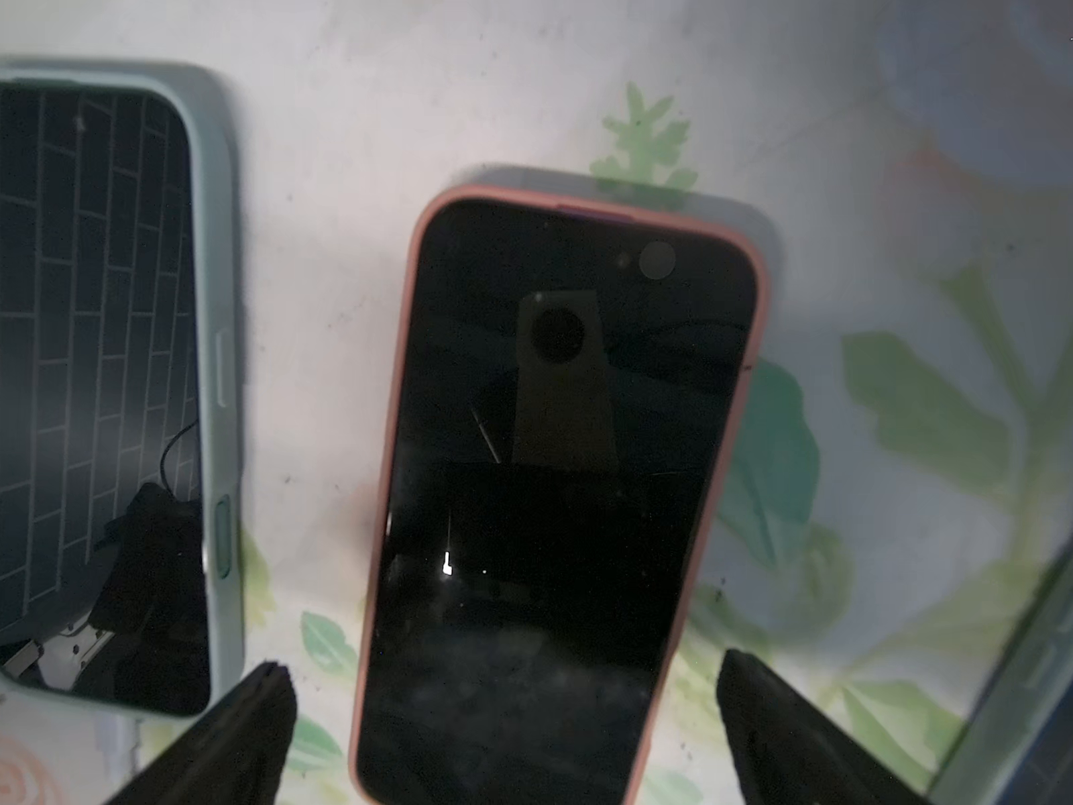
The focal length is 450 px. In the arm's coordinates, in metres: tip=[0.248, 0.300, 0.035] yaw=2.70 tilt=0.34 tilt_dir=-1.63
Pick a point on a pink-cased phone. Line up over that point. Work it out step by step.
Pink-cased phone: pixel (544, 202)
Going straight down, the gripper lands at: (505, 627)
Gap right in the image ≈ 0.007 m
Gap up in the image ≈ 0.092 m
Image right, in the arm's axes = (cos(yaw), sin(yaw)) = (cos(2.70), sin(2.70)) = (-0.904, 0.427)
Image up, in the arm's axes = (-sin(yaw), cos(yaw)) = (-0.427, -0.904)
Move = gap right × image right + gap up × image up = 0.007 × (-0.904, 0.427) + 0.092 × (-0.427, -0.904) = (-0.046, -0.080) m
Target = tip + move = (0.248, 0.300) + (-0.046, -0.080) = (0.202, 0.220) m
Length of the move = √((-0.046)² + (-0.080)²) = 0.092 m
Lined up before moving (within 0.02 m)? 0.092 ≥ 0.02, so no
